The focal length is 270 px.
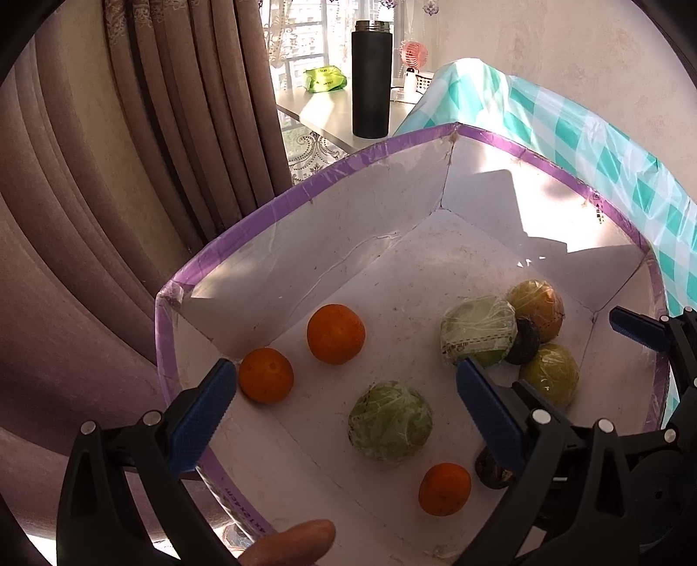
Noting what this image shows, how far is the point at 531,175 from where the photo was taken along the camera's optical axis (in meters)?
0.208

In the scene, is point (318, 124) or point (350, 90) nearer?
point (318, 124)

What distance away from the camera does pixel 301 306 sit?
0.231m

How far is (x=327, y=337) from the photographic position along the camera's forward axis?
18.8cm

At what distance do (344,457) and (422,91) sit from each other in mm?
869

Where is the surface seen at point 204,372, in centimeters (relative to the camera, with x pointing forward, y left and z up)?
(13.1, 8.1, -4.9)

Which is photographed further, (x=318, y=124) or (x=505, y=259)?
(x=318, y=124)

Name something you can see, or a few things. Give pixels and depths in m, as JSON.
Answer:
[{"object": "box", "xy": [279, 205], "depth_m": 0.156}, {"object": "sunlit table", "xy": [323, 109], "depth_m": 0.550}, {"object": "wrapped green fruit", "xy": [390, 427], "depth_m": 0.150}, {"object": "black flask", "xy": [370, 79], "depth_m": 0.331}]

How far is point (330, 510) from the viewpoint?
133mm

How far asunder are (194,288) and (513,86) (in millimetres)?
620

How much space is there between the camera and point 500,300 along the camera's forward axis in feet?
0.621

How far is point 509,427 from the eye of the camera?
6.0 centimetres

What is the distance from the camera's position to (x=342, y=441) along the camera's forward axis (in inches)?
6.88

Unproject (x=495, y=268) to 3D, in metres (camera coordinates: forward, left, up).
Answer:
(0.258, -0.159, 0.018)

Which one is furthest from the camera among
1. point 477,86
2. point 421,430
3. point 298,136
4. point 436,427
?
point 298,136

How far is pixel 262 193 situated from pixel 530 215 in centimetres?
67.5

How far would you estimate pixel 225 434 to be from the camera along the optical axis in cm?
10.6

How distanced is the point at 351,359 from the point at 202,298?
0.126m
